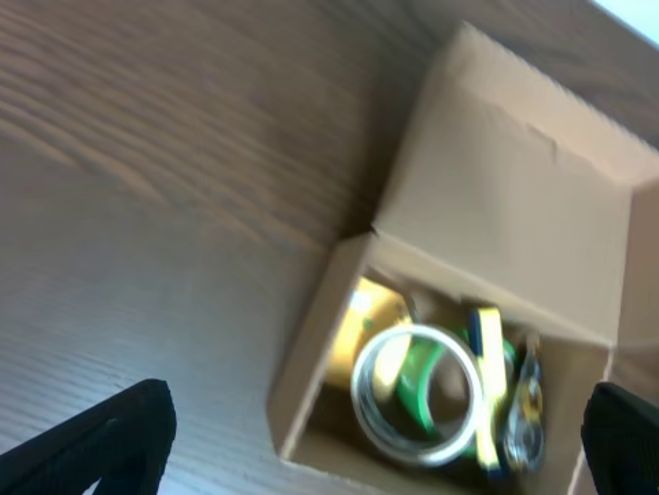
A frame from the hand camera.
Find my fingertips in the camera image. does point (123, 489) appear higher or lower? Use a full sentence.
Point (123, 489) is lower in the camera image.
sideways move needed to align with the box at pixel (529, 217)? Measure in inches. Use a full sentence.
Measured left/right from the fingertips, the box at pixel (529, 217) sits 4.0 inches right.
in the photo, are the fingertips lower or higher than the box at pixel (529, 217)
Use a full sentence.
The fingertips are lower in the photo.
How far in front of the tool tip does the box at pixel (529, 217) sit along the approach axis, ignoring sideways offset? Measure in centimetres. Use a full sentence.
Counting only the direction the gripper points, the box at pixel (529, 217) is ahead of the jaw tips by 20.4 centimetres.
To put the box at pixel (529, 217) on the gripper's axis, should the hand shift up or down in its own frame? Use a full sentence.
For pointing at the box at pixel (529, 217), the required vertical shift in the gripper's frame is down.
